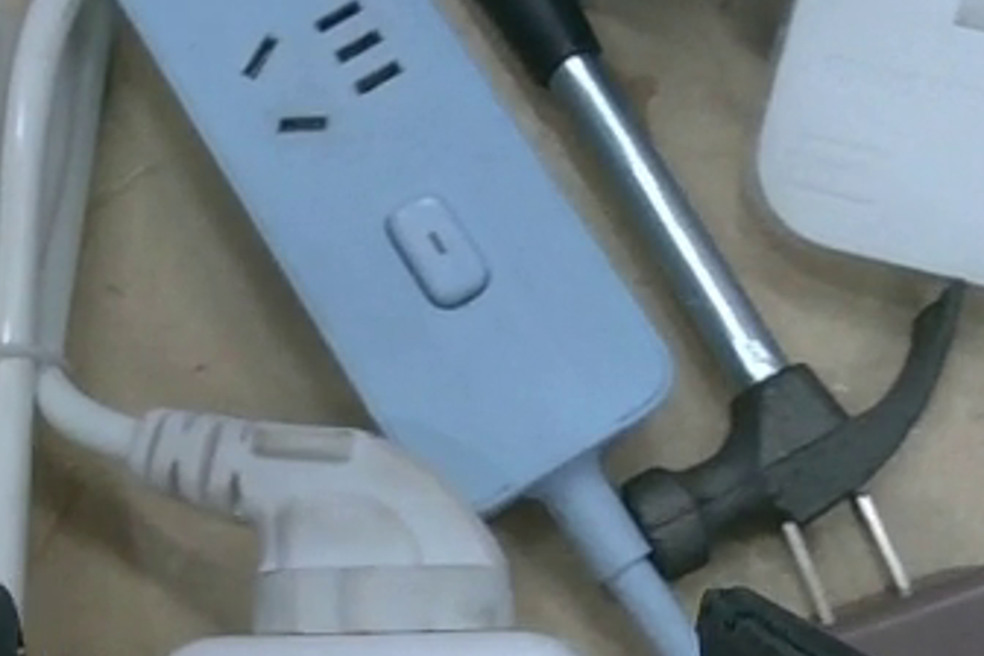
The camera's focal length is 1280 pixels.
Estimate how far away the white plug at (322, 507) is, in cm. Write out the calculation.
Physical size ≈ 2.7 cm
Endpoints: (308, 633), (331, 430)
Apparent size = sqrt((331 - 308)^2 + (633 - 430)^2) = 204 px
Depth = focal length * physical size / apparent size = 1280 * 2.7 / 204 = 16.9 cm
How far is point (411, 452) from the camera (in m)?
0.171
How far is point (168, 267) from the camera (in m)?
0.226
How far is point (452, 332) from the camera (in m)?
0.192
